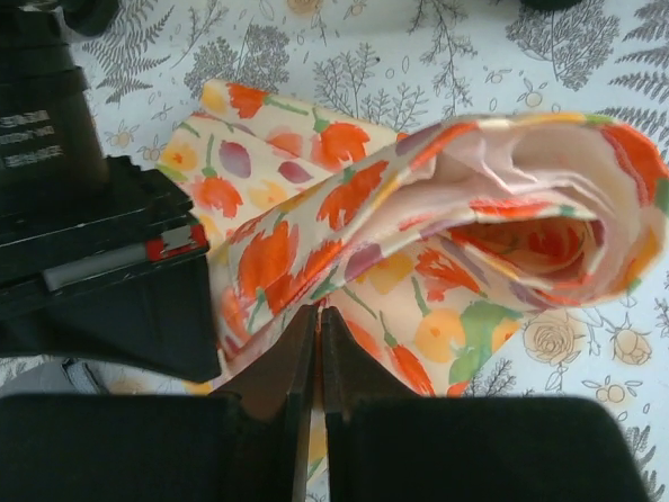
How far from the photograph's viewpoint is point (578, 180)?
126mm

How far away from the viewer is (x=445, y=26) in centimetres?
28.9

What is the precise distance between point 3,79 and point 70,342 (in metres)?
0.09

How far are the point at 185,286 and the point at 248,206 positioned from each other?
0.478ft

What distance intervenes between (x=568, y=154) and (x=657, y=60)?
7.34 inches

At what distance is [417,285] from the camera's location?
0.655 feet

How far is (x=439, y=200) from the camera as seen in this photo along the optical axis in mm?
127

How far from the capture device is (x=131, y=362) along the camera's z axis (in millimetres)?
171

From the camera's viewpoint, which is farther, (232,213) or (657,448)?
(232,213)

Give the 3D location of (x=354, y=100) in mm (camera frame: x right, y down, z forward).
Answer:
(13, -104, 304)

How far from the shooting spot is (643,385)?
23.3cm

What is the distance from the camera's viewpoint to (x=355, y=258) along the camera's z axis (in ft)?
0.43

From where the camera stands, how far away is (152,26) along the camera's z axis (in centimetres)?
37.0

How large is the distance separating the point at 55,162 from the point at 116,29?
0.34 meters

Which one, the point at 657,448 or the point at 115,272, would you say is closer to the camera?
the point at 115,272

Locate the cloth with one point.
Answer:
(461, 243)

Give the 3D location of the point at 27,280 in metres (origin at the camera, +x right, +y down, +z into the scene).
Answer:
(-0.088, 0.008, 0.124)

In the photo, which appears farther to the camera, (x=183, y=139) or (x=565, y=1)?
(x=183, y=139)
